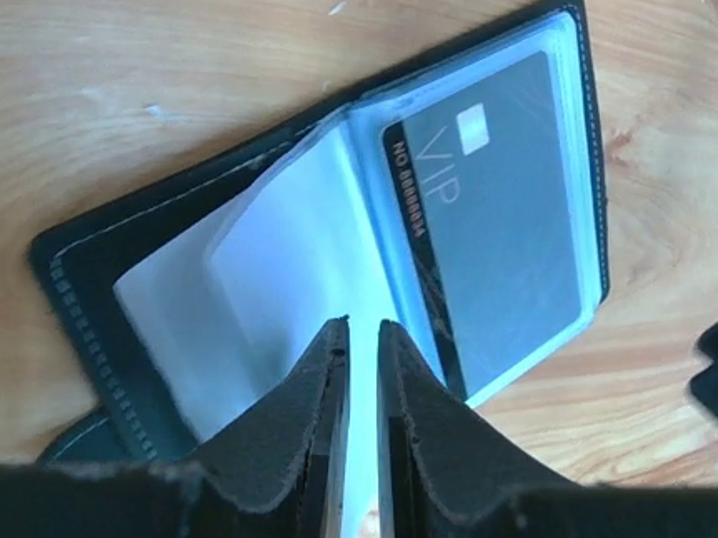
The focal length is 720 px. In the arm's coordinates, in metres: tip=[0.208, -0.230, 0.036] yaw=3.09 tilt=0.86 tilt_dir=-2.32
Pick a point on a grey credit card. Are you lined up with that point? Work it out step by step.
Grey credit card: at (475, 147)
Going straight down, the gripper lands at: (312, 309)
Error right in the image ≈ 0.045 m
Error up in the image ≈ 0.034 m
Image right, in the arm's axes = (cos(yaw), sin(yaw)) = (cos(3.09), sin(3.09)) = (-0.999, 0.052)
Image up, in the arm's axes = (-sin(yaw), cos(yaw)) = (-0.052, -0.999)
Move = error right × image right + error up × image up = 0.045 × (-0.999, 0.052) + 0.034 × (-0.052, -0.999) = (-0.047, -0.032) m
Goal = tip + move = (0.208, -0.230) + (-0.047, -0.032) = (0.161, -0.262) m
Distance to move = √((-0.047)² + (-0.032)²) = 0.057 m
Lined up (within 0.02 m)? 0.057 ≥ 0.02, so no
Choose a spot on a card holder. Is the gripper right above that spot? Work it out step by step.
Card holder: at (102, 242)
Going straight down, the gripper lands at: (312, 309)
Error right in the image ≈ -0.044 m
Error up in the image ≈ 0.022 m
Image right, in the arm's axes = (cos(yaw), sin(yaw)) = (cos(3.09), sin(3.09)) = (-0.999, 0.052)
Image up, in the arm's axes = (-sin(yaw), cos(yaw)) = (-0.052, -0.999)
Move = error right × image right + error up × image up = -0.044 × (-0.999, 0.052) + 0.022 × (-0.052, -0.999) = (0.043, -0.024) m
Goal = tip + move = (0.208, -0.230) + (0.043, -0.024) = (0.251, -0.254) m
Distance to move = √(0.043² + (-0.024)²) = 0.049 m
Lined up (within 0.02 m)? 0.049 ≥ 0.02, so no
